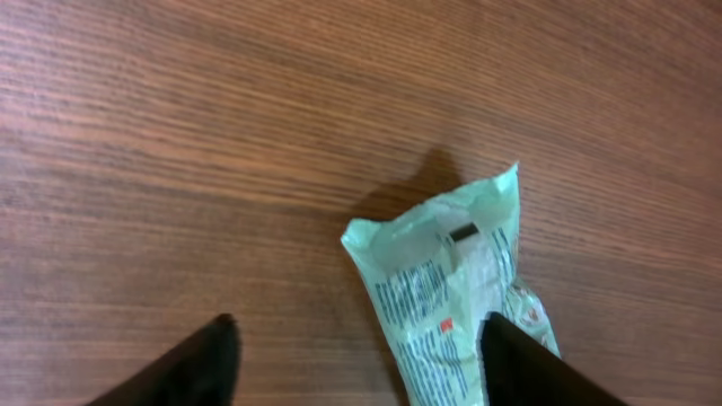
Please estimate how far the green packet lies ahead of the gripper tips along its pointing axis. Report lengths in mm.
Answer: 31mm along the approach axis.
How far left or right of the fingertips is the green packet in mm?
Answer: Around 25mm right.
